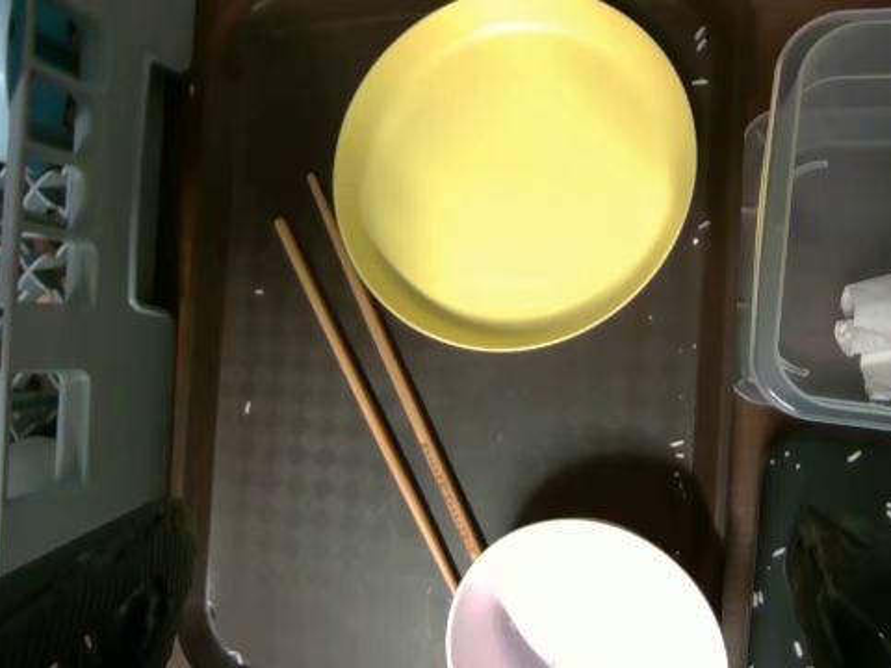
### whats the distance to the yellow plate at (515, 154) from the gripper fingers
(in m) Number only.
0.258

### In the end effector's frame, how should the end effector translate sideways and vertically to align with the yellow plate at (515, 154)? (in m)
right 0.015; up 0.024

